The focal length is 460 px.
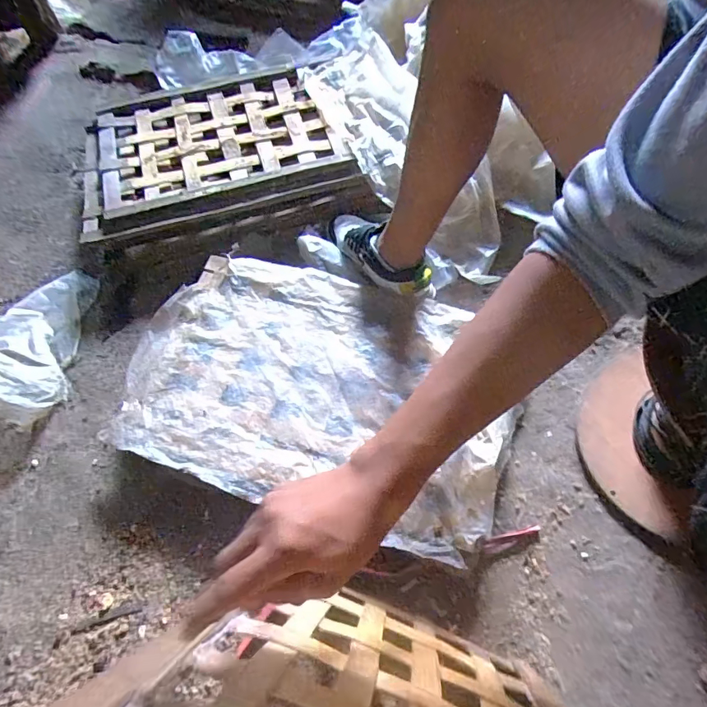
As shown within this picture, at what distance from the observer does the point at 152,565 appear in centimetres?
62.6

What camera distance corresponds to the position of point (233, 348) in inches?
28.54

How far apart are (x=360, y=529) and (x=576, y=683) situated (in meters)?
0.43

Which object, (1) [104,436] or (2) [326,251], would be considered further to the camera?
(2) [326,251]

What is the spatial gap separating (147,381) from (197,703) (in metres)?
0.50

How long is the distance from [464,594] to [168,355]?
1.793ft

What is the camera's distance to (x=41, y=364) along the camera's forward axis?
770 mm

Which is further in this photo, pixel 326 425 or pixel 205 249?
pixel 205 249

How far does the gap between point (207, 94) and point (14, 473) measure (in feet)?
2.52

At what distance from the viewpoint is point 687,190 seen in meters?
0.25

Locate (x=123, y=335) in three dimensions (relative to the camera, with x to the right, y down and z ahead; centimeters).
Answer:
(-39.5, -3.0, 78.7)

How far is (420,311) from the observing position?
72.5 cm

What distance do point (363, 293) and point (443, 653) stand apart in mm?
499

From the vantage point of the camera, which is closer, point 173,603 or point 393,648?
point 393,648

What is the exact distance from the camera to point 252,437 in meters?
0.65

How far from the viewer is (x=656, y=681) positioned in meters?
0.52

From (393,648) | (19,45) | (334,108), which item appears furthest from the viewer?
(19,45)

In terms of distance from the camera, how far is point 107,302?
81.7 centimetres

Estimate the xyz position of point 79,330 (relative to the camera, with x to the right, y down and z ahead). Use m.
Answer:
(-0.476, -0.041, 0.794)

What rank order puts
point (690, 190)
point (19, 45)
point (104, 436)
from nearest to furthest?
point (690, 190) → point (104, 436) → point (19, 45)

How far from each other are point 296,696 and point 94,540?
474 millimetres

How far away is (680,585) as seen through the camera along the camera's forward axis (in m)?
0.56

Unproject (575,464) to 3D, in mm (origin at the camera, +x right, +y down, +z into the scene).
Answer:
(312, 157, 644)
